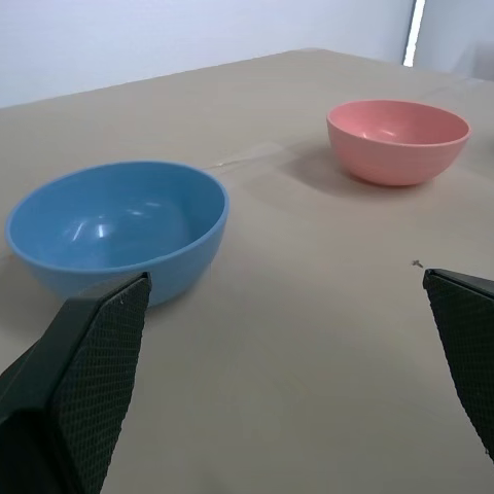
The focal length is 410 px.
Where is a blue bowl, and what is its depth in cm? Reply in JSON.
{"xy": [118, 225], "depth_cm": 30.0}
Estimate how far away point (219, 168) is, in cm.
41.9
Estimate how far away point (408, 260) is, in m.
0.29
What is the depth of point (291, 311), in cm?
24.8
